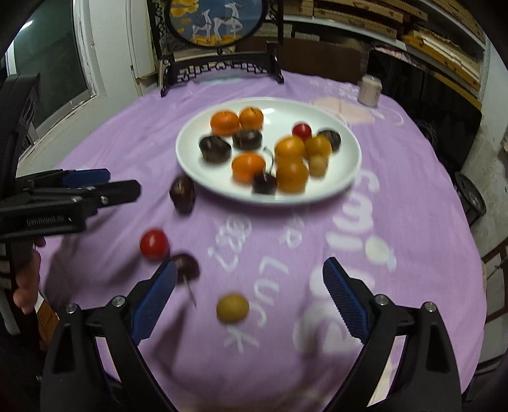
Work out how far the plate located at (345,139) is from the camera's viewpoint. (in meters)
About 0.257 m
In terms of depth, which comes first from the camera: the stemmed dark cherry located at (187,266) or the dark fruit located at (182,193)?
The stemmed dark cherry
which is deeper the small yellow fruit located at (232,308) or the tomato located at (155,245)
The tomato
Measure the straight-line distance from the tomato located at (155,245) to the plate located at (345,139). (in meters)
About 0.284 m
